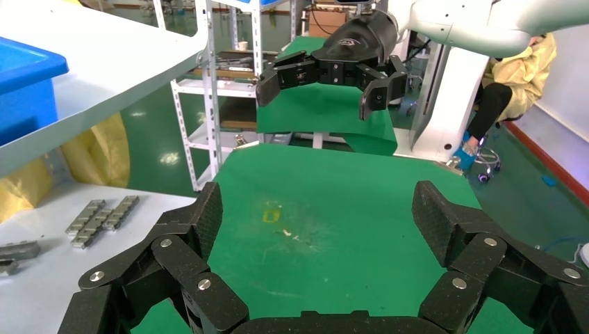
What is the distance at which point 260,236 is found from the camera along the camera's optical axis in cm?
54.3

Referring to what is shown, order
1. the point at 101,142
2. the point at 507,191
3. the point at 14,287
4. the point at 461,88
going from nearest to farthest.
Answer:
1. the point at 14,287
2. the point at 101,142
3. the point at 461,88
4. the point at 507,191

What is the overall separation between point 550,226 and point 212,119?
2.040 meters

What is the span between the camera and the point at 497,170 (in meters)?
2.208

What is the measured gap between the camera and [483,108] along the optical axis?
5.584ft

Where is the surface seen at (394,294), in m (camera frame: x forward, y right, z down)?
(0.459, 0.152, 0.189)

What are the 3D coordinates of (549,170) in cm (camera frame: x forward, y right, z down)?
(223.2, 189.8, -0.5)

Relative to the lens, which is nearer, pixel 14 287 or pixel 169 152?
pixel 14 287

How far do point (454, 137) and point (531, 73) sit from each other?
54.1cm

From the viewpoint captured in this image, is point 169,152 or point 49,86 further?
point 169,152

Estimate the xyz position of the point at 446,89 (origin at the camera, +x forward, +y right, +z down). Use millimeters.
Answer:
(1604, 809, -434)

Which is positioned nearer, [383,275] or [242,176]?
[383,275]

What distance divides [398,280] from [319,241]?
14.4 cm

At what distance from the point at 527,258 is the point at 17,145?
360 millimetres

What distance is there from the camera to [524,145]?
2526mm

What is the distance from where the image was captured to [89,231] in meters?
0.645

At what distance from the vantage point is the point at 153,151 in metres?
2.093

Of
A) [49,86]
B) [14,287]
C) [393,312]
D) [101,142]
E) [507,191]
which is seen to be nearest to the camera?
[49,86]

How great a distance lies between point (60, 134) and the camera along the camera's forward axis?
297mm

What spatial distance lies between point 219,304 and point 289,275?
41.9 centimetres

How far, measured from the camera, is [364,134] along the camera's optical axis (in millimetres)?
1284

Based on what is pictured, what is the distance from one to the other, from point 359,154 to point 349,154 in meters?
0.030

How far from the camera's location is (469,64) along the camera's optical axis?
1.524 meters
